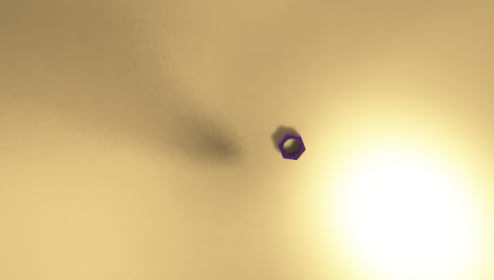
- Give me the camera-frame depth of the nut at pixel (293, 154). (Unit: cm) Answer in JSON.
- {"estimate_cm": 15.9}
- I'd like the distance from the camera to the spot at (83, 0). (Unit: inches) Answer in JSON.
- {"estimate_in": 5.9}
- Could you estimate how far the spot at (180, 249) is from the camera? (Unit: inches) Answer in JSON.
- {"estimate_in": 6.8}
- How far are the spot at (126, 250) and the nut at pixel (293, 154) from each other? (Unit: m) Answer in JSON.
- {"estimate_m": 0.079}
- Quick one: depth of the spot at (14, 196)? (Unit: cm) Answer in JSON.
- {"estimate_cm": 16.8}
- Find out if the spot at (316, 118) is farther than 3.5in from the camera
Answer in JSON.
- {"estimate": true}
